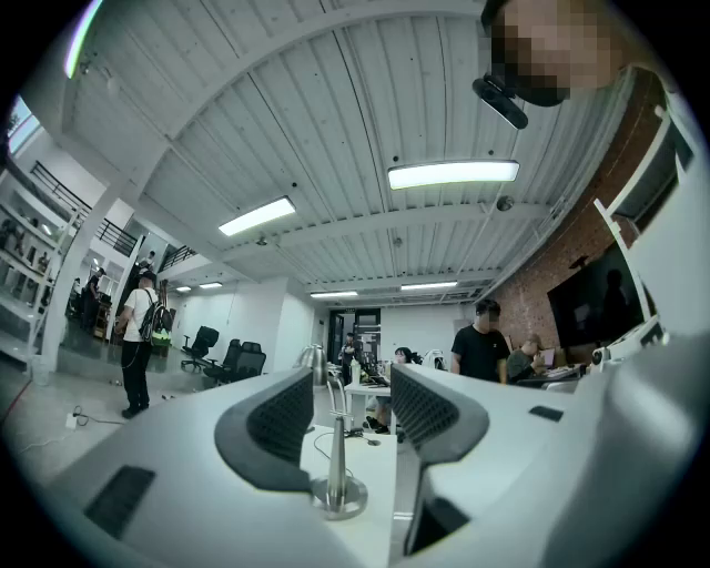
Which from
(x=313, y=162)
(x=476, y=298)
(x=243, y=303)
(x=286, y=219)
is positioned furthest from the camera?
(x=476, y=298)

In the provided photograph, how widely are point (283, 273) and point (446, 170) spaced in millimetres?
3750

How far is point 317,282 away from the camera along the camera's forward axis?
4358mm

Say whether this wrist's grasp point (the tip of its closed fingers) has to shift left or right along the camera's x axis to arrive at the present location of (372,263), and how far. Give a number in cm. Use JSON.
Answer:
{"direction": "right", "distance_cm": 35.7}

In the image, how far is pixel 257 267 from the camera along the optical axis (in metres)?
3.61

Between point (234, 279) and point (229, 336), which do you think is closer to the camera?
point (229, 336)

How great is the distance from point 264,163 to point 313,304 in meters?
3.83

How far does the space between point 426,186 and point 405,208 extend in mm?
409

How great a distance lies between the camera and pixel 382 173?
1650 mm

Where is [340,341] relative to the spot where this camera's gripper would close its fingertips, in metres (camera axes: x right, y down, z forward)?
(-0.426, 1.615, 4.558)

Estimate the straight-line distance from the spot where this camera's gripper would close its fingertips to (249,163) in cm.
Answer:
225.5

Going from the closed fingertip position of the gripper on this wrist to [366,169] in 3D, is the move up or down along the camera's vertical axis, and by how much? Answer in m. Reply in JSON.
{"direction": "up", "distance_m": 1.300}

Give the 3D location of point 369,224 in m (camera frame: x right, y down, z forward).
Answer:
(0.211, -0.807, 2.221)

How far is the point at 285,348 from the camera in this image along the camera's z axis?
3.50 meters

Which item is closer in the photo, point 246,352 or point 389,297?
point 246,352

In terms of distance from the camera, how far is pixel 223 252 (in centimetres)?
299.0

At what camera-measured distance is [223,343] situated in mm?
3454

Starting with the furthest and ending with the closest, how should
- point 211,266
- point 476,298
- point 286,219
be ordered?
point 476,298, point 211,266, point 286,219

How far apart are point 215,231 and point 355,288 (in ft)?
10.54

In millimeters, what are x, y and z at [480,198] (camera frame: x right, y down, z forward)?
(1662, -1126, 1760)

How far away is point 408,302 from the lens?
4.66m

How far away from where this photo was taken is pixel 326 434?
0.62 m

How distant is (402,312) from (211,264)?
508.9 centimetres

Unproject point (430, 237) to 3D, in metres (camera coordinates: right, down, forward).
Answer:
(1.272, -0.757, 2.601)

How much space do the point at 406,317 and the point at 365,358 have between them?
10.317 feet

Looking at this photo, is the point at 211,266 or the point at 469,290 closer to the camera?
the point at 211,266

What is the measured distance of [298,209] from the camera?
2.15 meters
